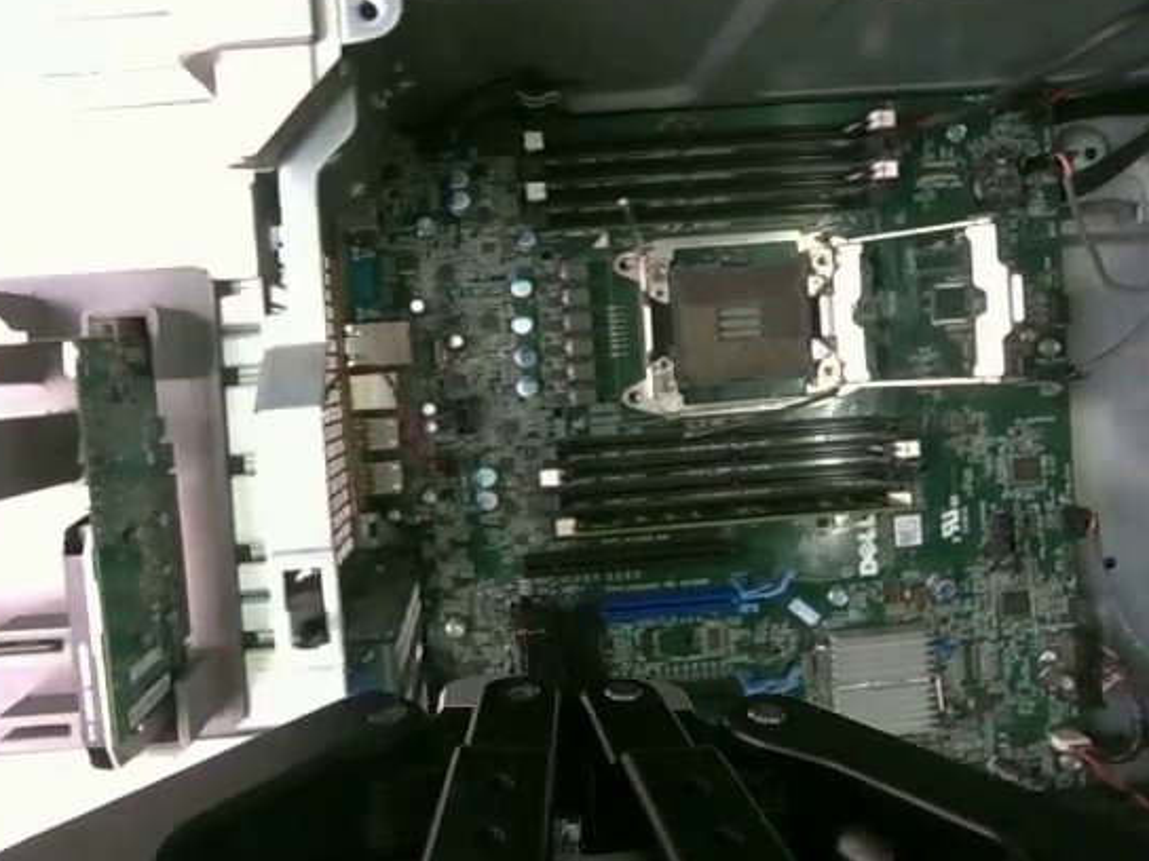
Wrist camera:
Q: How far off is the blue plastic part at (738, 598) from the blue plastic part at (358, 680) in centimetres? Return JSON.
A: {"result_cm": 17.8}
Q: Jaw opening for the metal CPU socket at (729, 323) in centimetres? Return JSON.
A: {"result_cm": 5.9}
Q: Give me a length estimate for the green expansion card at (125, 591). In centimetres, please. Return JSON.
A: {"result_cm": 16.2}
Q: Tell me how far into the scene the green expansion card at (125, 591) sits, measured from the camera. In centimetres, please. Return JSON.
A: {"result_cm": 30.2}
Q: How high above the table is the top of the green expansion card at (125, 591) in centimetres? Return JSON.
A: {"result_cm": 7.8}
